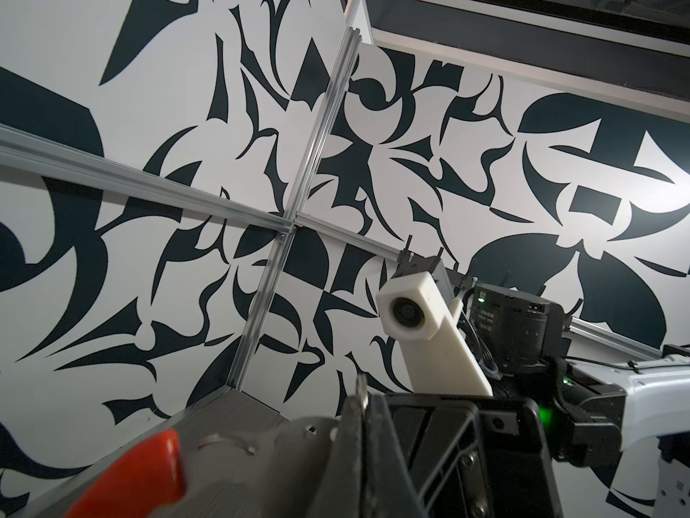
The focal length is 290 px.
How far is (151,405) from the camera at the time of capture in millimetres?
582

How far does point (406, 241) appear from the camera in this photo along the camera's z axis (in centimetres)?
71.5

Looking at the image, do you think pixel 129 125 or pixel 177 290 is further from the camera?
pixel 177 290

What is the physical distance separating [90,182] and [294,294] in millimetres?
529

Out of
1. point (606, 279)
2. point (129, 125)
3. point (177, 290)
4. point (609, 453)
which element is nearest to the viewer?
point (609, 453)

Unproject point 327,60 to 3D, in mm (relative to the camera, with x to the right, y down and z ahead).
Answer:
(-43, -471, 721)

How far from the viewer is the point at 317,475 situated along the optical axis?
0.086 metres

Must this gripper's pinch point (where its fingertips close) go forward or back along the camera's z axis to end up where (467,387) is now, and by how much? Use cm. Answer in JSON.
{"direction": "forward", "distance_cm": 8.2}

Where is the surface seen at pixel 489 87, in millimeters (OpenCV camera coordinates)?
(364, -403, 692)

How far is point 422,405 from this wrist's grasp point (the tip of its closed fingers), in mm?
92

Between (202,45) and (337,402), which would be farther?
(337,402)

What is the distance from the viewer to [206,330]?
2.179 feet

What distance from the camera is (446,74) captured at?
0.718 m

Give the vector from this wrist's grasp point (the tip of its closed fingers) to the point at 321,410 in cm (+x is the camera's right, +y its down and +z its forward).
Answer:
(-6.4, 32.4, 68.5)

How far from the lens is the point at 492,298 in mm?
225

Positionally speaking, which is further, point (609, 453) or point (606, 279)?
point (606, 279)

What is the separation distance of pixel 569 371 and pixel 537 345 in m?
0.094

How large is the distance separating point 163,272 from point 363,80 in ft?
2.137

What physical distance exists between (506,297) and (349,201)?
1.946ft

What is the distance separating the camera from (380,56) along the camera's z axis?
764 millimetres

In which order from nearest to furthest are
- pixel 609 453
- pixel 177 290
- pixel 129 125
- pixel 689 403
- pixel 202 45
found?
1. pixel 609 453
2. pixel 689 403
3. pixel 129 125
4. pixel 202 45
5. pixel 177 290

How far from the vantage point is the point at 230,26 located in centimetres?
44.0

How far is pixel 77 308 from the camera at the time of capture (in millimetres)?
398

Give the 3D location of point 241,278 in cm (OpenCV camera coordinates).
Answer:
(-24.7, 4.3, 72.2)

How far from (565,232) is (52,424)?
968 millimetres

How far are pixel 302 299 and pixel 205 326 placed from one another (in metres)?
0.241

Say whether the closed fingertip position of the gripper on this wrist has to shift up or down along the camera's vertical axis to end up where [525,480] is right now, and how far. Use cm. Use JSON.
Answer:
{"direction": "down", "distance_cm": 6.2}
